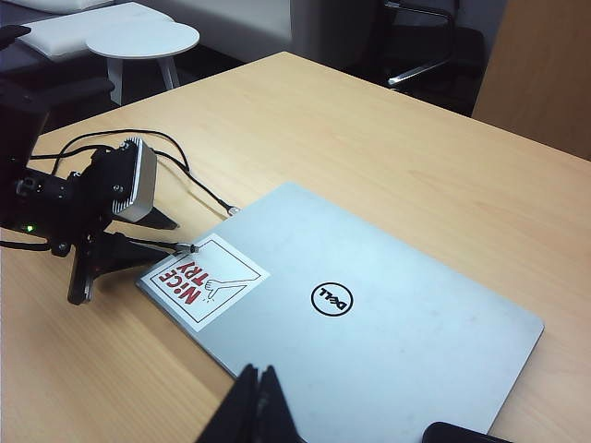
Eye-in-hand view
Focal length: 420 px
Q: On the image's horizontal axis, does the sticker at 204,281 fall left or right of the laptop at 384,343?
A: Left.
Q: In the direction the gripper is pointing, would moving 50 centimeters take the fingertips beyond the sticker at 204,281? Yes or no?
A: Yes.
